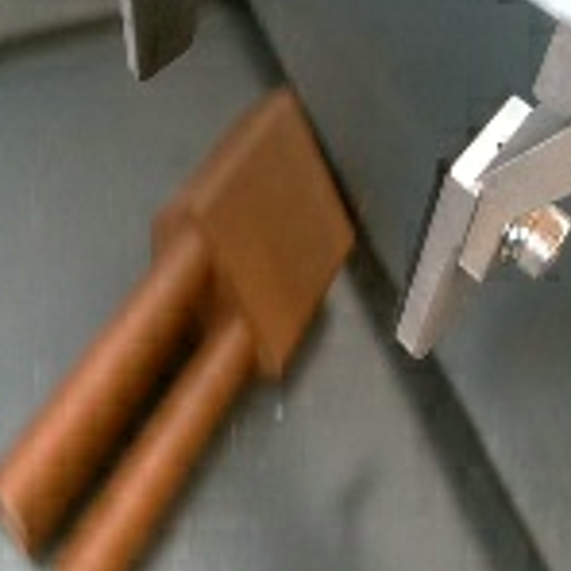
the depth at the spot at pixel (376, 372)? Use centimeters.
~17.2 centimeters

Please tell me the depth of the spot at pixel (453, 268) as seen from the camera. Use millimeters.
~120 millimeters

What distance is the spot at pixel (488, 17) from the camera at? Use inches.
~6.8 inches

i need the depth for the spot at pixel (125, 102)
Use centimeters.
~21.0 centimeters

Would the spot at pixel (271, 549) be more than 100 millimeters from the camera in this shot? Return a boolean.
True

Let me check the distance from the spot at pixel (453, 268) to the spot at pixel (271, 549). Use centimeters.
~6.6 centimeters

